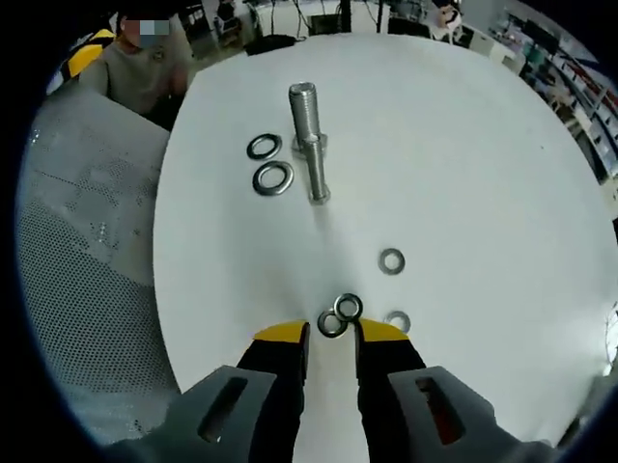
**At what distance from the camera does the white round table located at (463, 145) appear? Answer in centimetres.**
17.0 centimetres

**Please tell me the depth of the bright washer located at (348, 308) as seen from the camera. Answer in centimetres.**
12.4 centimetres

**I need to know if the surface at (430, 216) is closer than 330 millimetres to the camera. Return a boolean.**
true

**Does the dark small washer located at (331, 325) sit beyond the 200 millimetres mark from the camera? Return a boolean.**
false

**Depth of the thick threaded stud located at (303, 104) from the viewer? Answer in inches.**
4.7 inches

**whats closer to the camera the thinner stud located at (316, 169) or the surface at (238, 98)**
the thinner stud located at (316, 169)

